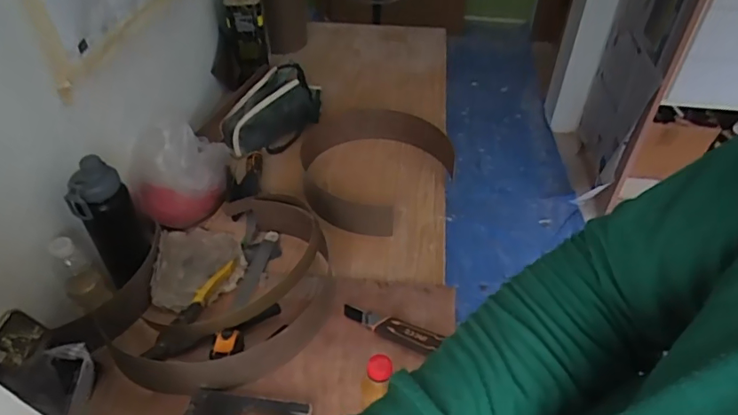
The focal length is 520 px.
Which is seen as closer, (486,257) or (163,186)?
(163,186)

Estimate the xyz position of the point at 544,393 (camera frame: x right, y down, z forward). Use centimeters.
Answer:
(11.1, 11.8, 32.6)

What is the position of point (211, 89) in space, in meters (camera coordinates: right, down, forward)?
(-0.401, -0.302, 1.332)

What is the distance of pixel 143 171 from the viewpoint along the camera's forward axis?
3.090 ft

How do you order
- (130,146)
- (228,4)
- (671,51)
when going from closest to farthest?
(130,146) < (228,4) < (671,51)

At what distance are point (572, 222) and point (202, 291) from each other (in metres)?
1.379

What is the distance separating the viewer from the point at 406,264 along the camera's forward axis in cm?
95.7

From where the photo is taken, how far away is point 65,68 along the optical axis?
784 millimetres

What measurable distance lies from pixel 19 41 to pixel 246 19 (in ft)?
2.078

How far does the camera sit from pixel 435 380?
0.324 metres

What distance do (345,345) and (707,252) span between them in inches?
24.57

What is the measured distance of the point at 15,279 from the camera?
2.425 feet

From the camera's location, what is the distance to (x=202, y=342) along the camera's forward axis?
2.712 ft

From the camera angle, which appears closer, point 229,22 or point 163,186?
point 163,186

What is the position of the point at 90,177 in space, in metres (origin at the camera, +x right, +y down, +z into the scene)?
(-0.406, -0.043, 0.759)

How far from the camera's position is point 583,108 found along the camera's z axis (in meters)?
2.043

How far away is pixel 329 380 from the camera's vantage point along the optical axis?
78.0 centimetres

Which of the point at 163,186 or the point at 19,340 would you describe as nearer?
the point at 19,340

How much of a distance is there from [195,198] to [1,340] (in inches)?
15.19

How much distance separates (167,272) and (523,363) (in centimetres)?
75.9

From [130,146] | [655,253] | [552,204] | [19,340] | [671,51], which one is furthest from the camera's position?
[552,204]

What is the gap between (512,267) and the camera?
1778mm

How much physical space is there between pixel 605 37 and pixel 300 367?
1631 mm
